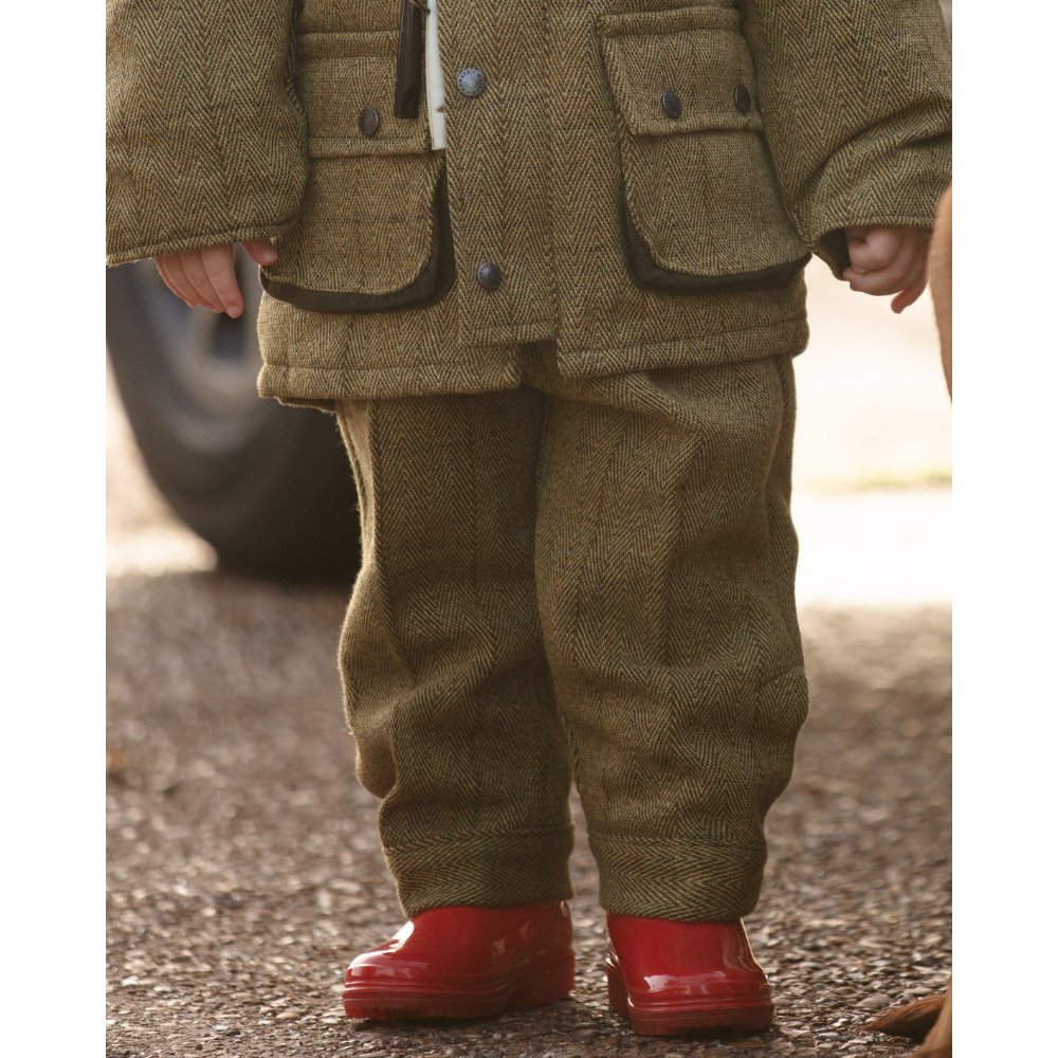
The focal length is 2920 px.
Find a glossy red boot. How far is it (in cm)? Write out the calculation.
Location: (464, 963)
Edges: (342, 992), (570, 944)
Span in pixels = √((570 - 342)² + (992 - 944)²) = 233 px
Physical span ≈ 14.2 cm
Distance from the camera = focal length × physical span / span in pixels = 2920 × 14.2 / 233 = 178.0 cm
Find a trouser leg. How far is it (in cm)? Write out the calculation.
Location: (674, 624)
Edges: (666, 370), (682, 916)
Span in pixels = √((682 - 666)² + (916 - 370)²) = 546 px
Physical span ≈ 32.2 cm
Distance from the camera = focal length × physical span / span in pixels = 2920 × 32.2 / 546 = 172.2 cm
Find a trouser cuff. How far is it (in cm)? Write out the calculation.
Location: (482, 871)
Edges: (396, 877), (567, 862)
Span in pixels = √((567 - 396)² + (877 - 862)²) = 172 px
Physical span ≈ 10.6 cm
Distance from the camera = focal length × physical span / span in pixels = 2920 × 10.6 / 172 = 180.0 cm
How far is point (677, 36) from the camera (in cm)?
166.6
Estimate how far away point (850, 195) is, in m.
1.659
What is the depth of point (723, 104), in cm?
168.2
